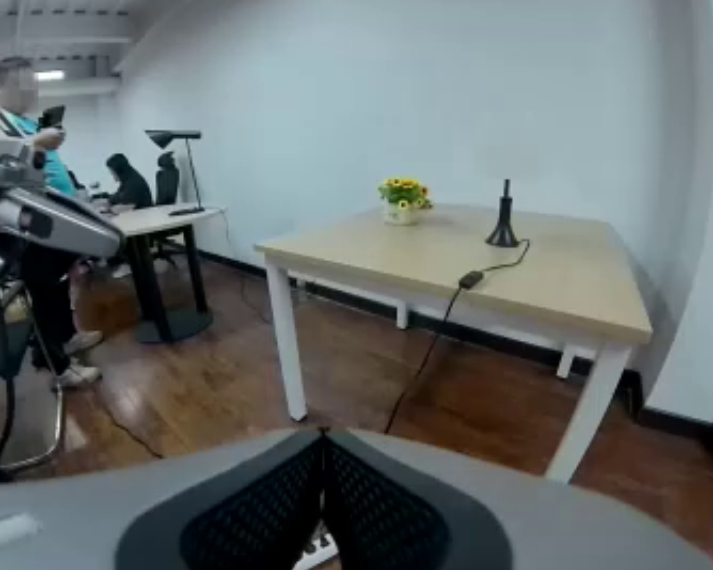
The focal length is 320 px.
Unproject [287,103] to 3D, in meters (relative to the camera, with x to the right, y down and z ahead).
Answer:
(-0.409, -1.100, 1.752)

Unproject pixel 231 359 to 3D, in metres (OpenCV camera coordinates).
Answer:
(-0.620, 0.378, 1.516)

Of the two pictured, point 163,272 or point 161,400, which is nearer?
point 161,400

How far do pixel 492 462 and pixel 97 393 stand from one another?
1.670m

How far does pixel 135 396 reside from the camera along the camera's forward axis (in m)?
1.231

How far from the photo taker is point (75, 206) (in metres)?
0.222

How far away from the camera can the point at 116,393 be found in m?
1.229

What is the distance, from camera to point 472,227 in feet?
3.284

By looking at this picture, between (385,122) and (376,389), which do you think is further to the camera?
(385,122)

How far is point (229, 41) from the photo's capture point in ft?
6.007

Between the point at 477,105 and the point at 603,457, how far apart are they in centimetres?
138.7

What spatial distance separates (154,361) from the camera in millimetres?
1473

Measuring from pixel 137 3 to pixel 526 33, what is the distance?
3.513m

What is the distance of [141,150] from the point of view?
3.177 m

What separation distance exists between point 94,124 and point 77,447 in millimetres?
4432

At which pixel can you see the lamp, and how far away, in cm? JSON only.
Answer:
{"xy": [502, 218], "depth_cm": 81.3}

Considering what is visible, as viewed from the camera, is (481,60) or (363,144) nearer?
(481,60)

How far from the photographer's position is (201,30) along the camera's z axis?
1944 mm
